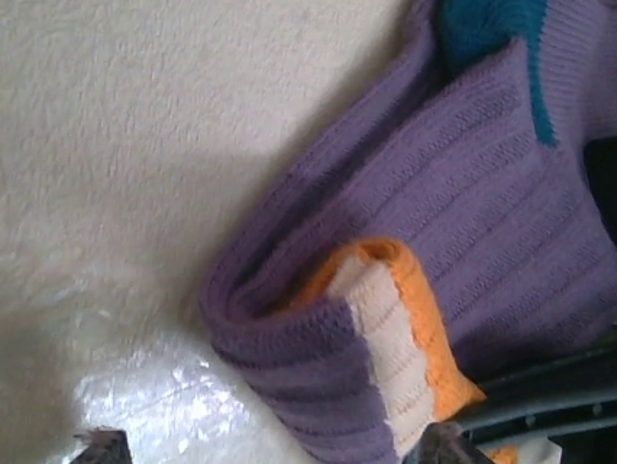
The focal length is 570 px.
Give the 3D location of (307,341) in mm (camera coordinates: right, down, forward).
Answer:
(0, 20, 101)

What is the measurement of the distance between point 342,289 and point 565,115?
4.15 inches

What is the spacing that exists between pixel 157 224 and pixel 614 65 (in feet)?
0.513

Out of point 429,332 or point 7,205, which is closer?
point 7,205

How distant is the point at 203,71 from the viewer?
0.105 m

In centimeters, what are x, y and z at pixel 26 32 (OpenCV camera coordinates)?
(-4.4, -3.1, 8.6)

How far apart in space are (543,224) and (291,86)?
0.075 m

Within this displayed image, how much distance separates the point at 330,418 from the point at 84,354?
4.9cm

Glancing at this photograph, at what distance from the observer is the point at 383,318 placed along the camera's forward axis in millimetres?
105

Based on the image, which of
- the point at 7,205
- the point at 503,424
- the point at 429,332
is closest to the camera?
the point at 7,205

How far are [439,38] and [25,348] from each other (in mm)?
111

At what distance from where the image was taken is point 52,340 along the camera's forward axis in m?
0.094

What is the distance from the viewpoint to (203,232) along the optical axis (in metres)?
0.110

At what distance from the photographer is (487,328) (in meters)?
0.146

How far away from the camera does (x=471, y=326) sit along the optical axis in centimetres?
14.4

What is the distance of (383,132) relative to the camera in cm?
13.1

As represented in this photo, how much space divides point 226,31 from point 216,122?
0.017 metres

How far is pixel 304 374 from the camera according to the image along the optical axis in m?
0.105

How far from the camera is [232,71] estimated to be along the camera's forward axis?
0.109 metres

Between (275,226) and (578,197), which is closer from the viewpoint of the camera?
(275,226)

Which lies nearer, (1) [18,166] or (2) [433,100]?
(1) [18,166]

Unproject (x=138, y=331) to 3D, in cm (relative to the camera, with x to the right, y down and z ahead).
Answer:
(-3.2, 1.9, 10.4)

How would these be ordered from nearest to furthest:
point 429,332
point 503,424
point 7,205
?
point 7,205
point 429,332
point 503,424
